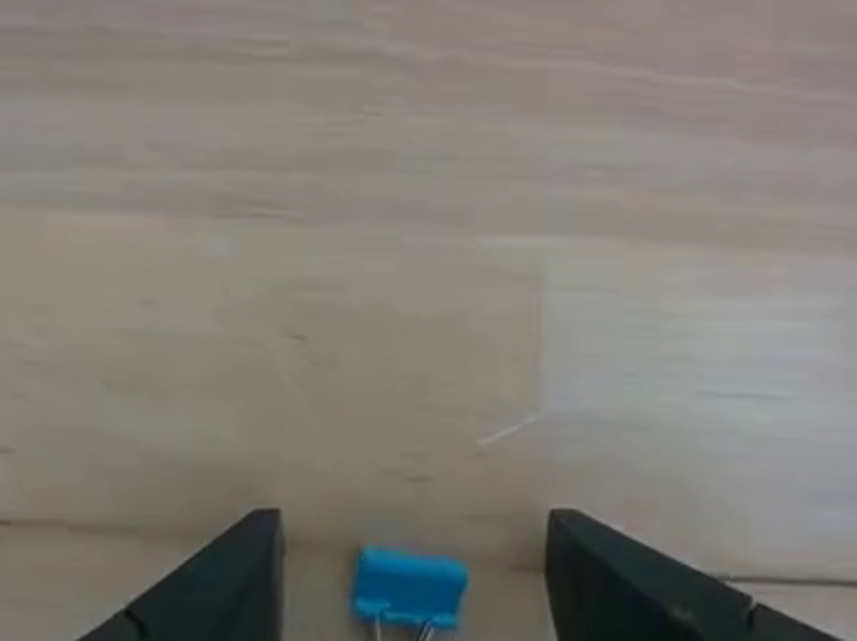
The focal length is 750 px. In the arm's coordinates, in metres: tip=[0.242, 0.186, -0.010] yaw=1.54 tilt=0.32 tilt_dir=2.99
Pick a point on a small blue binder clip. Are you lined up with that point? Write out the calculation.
Small blue binder clip: pixel (406, 586)
Where the gripper would land: (435, 536)
Offset right in the image ~ -0.005 m
Offset up in the image ~ -0.006 m
Image right, in the arm's axes = (cos(yaw), sin(yaw)) = (cos(1.54), sin(1.54)) = (0.031, 1.000)
Image up, in the arm's axes = (-sin(yaw), cos(yaw)) = (-1.000, 0.031)
Move = offset right * image right + offset up * image up = -0.005 * (0.031, 1.000) + (-0.006) * (-1.000, 0.031) = (0.006, -0.005) m
New position = tip + move = (0.242, 0.186) + (0.006, -0.005) = (0.248, 0.181) m
Length of the move = sqrt(0.006**2 + (-0.005)**2) = 0.008 m
Lined up (within 0.02 m)? 0.008 < 0.02, so yes
